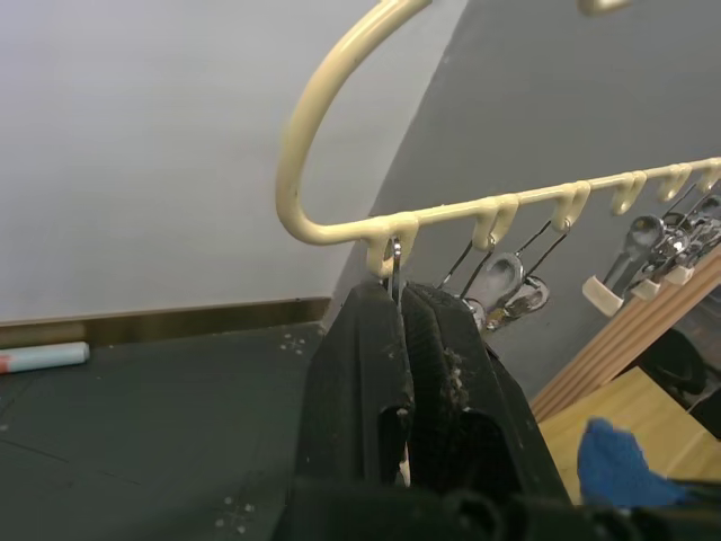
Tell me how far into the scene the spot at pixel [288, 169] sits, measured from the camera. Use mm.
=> 87 millimetres
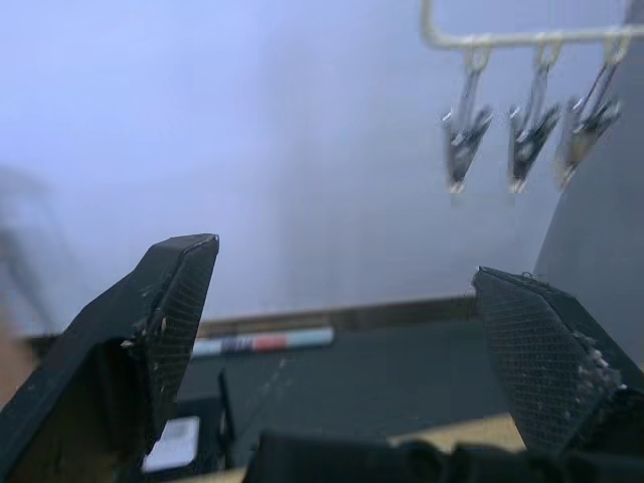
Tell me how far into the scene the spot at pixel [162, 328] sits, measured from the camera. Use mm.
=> 67 millimetres
